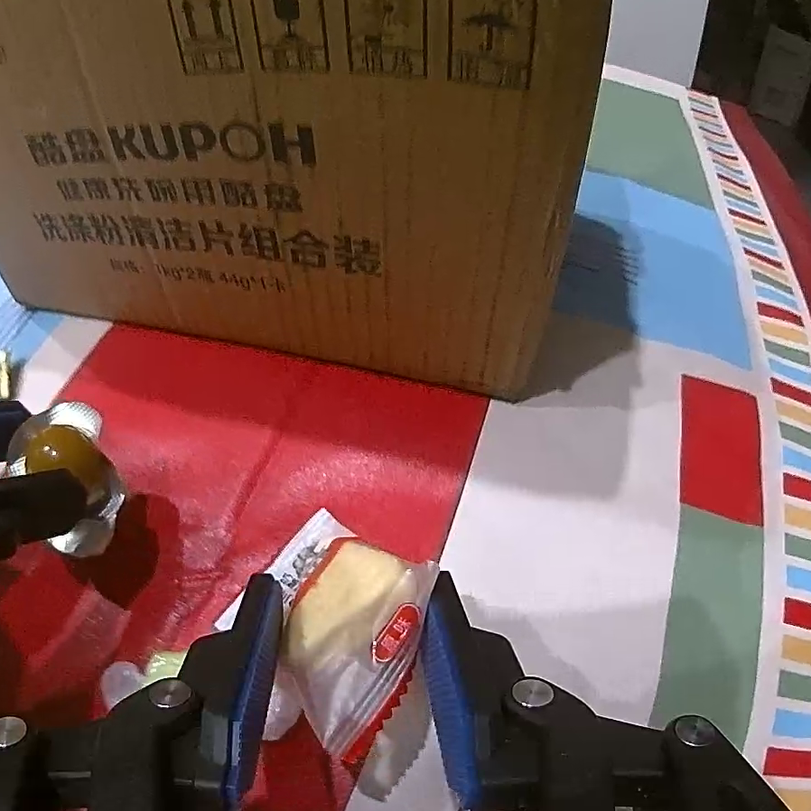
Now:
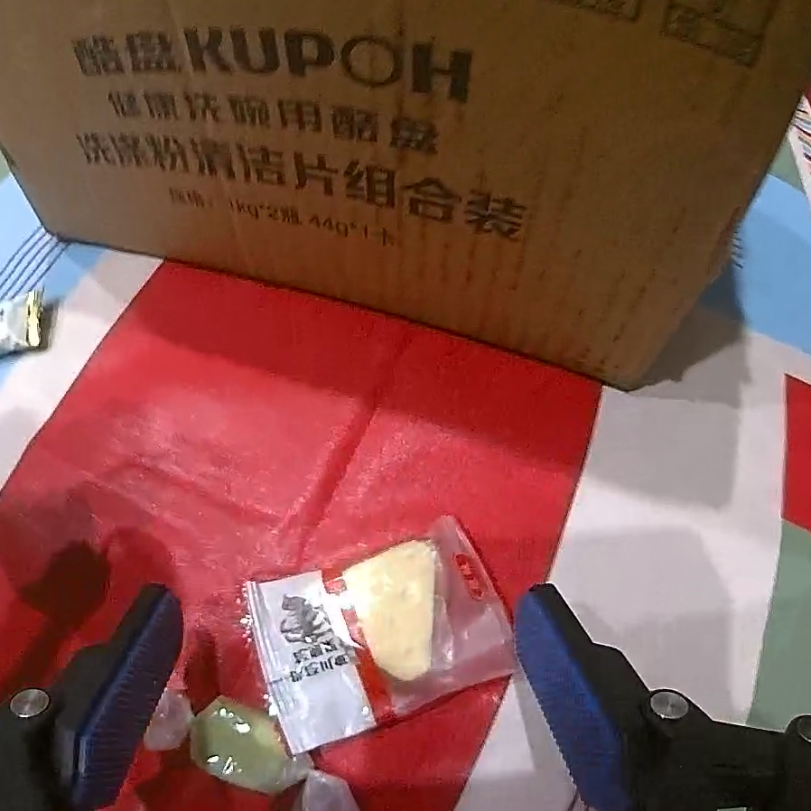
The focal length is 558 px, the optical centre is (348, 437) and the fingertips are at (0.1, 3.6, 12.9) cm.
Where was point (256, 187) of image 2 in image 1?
[175, 253]
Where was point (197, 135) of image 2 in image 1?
[126, 213]
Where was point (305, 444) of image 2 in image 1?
[229, 471]
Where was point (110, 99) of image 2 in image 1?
[58, 186]
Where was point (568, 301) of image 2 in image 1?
[434, 325]
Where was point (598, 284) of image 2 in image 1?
[454, 306]
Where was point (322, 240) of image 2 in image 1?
[232, 294]
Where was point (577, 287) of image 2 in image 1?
[438, 312]
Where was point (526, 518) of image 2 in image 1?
[420, 520]
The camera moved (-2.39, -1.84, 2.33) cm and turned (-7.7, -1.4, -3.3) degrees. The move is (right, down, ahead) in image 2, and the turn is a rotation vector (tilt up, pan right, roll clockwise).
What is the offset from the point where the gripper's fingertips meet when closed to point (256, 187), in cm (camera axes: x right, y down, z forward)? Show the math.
Same point in image 1: (175, 253)
Lens distortion: too large to triangulate
Estimated depth ≈ 13.7 cm
Right of the camera ≈ -2.5 cm
Down from the camera ≈ -6.7 cm
From the fingertips = (right, down, depth) − fingertips = (-2.5, -6.7, 13.7) − (0.1, 3.6, 12.9) = (-2.6, -10.3, 0.8) cm
Between the fingers? no
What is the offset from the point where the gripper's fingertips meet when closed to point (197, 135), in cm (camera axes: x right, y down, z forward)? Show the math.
Same point in image 1: (126, 213)
Lens distortion: too large to triangulate
Estimated depth ≈ 12.6 cm
Right of the camera ≈ -3.9 cm
Down from the camera ≈ -7.9 cm
From the fingertips = (right, down, depth) − fingertips = (-3.9, -7.9, 12.6) − (0.1, 3.6, 12.9) = (-4.0, -11.5, -0.3) cm
Between the fingers? no
